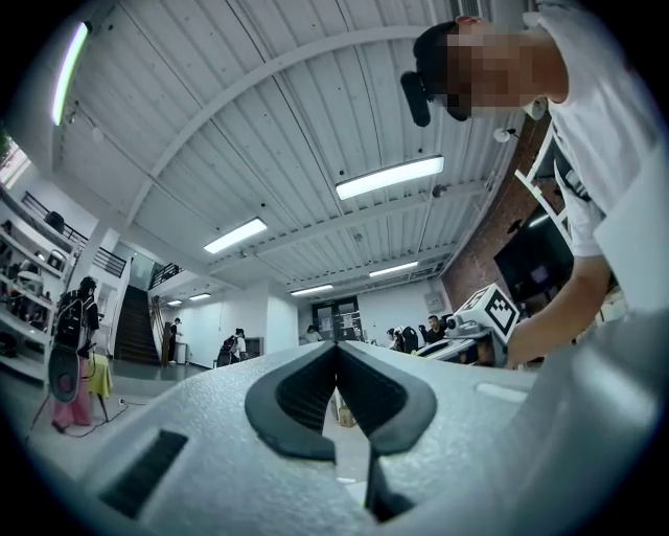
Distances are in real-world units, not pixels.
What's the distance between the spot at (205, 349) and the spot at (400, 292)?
about 646cm
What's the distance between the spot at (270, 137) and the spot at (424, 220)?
about 276cm
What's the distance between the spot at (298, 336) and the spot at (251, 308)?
about 166cm
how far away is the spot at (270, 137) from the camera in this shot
about 136cm
